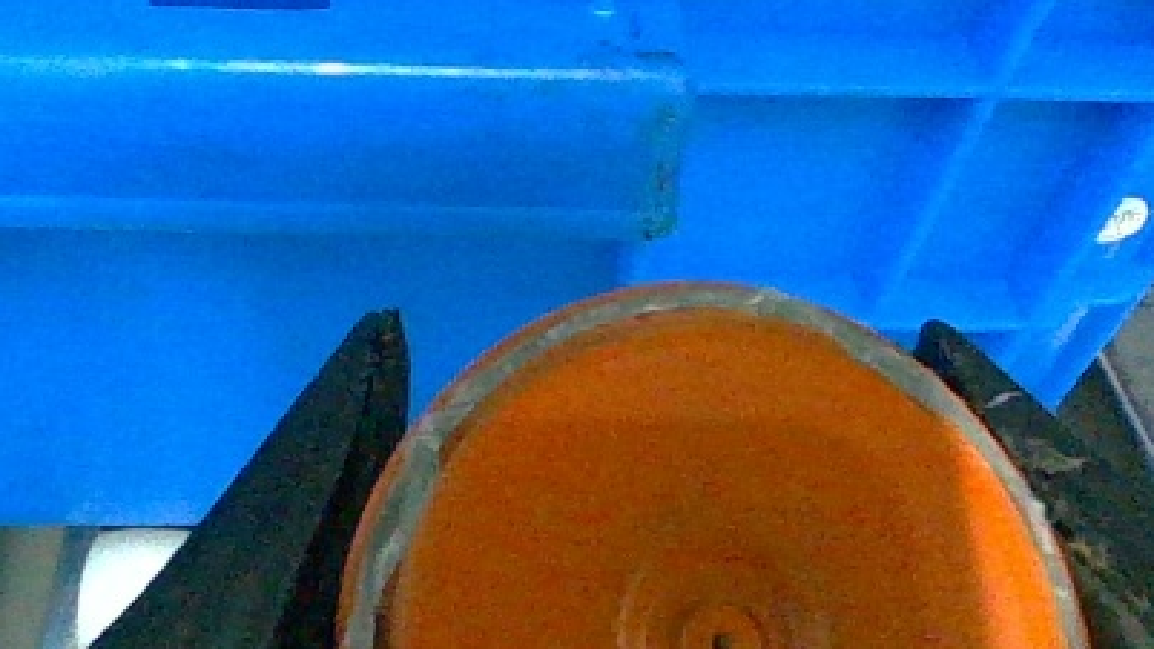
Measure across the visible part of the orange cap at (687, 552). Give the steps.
Physical size: about 4.1 cm
Edges: (351, 552), (1057, 552)
Size in pixels = 1057 - 351 = 706 px
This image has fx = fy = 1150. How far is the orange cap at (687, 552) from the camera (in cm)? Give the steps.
Distance = focal length * physical size / size in pixels = 1150 * 4.1 / 706 = 6.7 cm
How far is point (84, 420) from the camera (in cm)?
18.8
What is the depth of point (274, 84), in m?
0.127
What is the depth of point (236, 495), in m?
0.073
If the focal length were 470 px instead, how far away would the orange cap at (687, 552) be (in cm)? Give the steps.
Distance = focal length * physical size / size in pixels = 470 * 4.1 / 706 = 2.7 cm
